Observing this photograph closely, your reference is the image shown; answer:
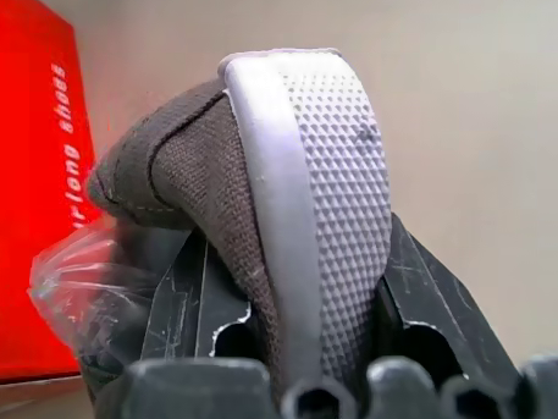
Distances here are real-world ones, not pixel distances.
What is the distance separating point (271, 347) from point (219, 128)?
0.102 feet

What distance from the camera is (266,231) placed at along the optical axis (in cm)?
6.3

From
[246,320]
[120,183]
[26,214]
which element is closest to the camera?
[246,320]

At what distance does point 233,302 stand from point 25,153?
169 mm

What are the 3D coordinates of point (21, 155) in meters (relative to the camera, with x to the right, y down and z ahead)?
(-0.106, -0.022, 0.192)

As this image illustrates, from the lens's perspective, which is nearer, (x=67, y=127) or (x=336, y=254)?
(x=336, y=254)

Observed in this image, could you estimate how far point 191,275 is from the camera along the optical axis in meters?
0.070

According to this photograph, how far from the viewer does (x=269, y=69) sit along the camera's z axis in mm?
69

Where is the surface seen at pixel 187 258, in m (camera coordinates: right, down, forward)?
(-0.014, 0.007, 0.074)

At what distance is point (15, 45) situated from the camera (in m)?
0.213

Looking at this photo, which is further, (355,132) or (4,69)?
(4,69)

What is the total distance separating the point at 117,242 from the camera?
0.108m

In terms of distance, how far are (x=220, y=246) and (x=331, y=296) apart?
1.7cm

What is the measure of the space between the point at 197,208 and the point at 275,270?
0.66 inches

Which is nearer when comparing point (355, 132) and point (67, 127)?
point (355, 132)

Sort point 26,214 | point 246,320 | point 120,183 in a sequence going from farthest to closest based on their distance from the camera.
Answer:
point 26,214 > point 120,183 > point 246,320

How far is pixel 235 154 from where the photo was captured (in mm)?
65

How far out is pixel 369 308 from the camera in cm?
6.8

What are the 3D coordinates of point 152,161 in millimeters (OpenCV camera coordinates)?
(-22, -8, 83)

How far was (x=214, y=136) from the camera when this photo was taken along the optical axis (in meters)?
0.069

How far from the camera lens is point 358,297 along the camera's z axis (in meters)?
0.067

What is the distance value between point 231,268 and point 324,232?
0.014 metres
